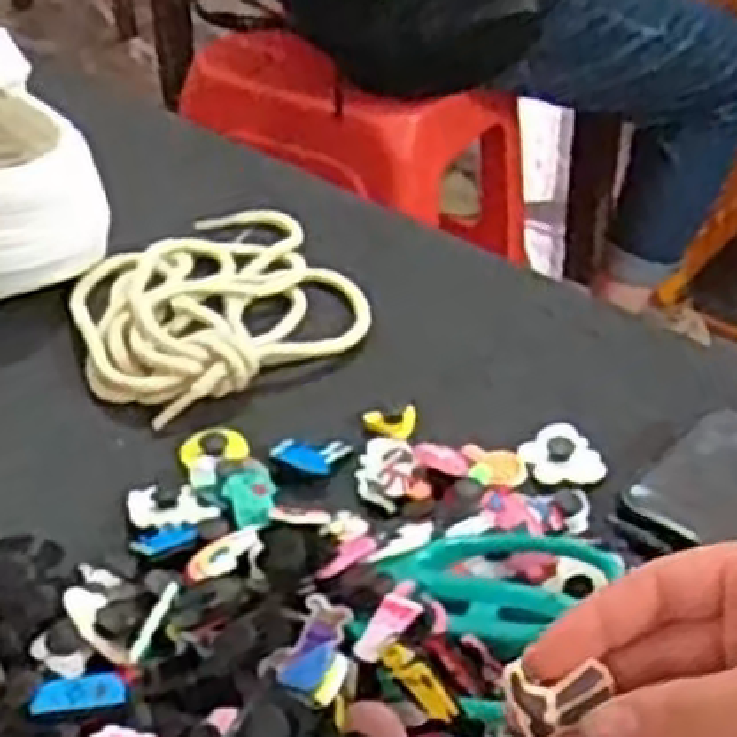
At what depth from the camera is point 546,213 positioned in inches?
95.45

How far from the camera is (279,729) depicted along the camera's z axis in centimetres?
38.5

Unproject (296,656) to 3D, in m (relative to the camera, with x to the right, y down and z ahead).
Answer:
(-0.022, 0.089, 0.412)

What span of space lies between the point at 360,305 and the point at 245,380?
0.08 meters

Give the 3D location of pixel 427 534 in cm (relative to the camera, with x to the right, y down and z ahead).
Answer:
(2.1, 5.9, 47.1)

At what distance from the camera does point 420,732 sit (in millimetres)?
393

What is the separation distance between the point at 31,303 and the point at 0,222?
4.3cm

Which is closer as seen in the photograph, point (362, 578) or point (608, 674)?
point (608, 674)

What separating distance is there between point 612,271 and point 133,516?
137.3 cm

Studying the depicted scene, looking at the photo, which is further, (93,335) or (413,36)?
(413,36)

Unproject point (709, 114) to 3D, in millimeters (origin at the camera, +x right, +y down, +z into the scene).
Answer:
(431, -322, 1628)

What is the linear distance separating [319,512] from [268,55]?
3.617 feet

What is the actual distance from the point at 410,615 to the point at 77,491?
0.560ft

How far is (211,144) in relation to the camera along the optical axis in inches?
27.67

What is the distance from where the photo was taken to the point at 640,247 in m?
1.76

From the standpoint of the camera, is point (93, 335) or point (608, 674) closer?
point (608, 674)

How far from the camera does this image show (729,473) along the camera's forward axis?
0.51 meters

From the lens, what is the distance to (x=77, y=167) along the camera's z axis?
0.60m

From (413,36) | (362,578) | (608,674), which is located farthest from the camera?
(413,36)

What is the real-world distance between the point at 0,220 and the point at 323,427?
170mm

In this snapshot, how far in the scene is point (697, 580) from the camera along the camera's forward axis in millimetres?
353

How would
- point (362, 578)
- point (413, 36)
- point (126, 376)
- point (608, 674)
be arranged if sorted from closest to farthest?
point (608, 674)
point (362, 578)
point (126, 376)
point (413, 36)

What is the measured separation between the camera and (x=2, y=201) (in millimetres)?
582
